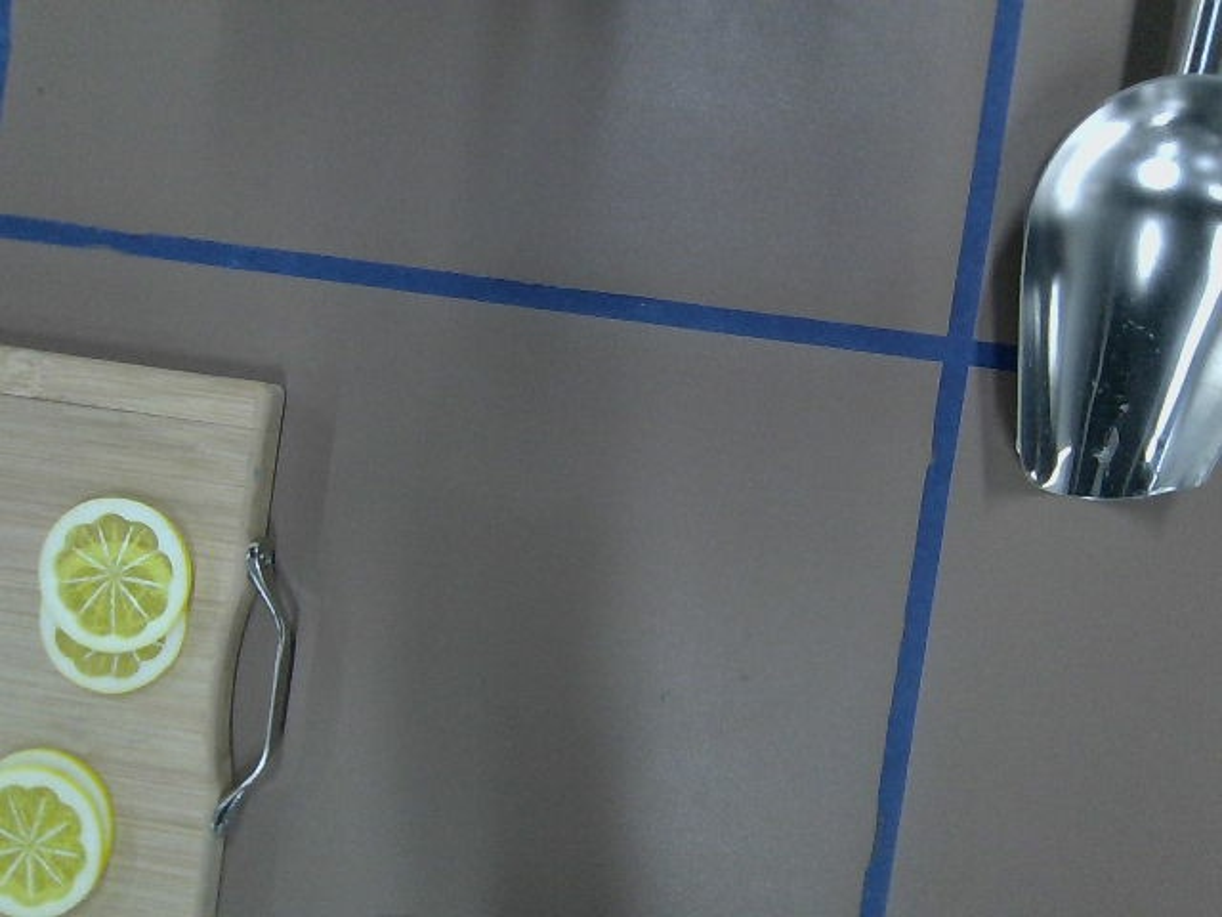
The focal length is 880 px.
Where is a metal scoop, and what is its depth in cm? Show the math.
Location: (1127, 325)
Edges: (1119, 94), (1119, 497)
Size in the image = 497 − 94 = 403 px
Actual size ≈ 14.1 cm
Depth = focal length × actual size ÷ size in the image = 880 × 14.1 ÷ 403 = 30.8 cm
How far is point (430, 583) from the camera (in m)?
0.350
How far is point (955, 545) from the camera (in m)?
0.339
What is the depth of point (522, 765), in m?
0.348
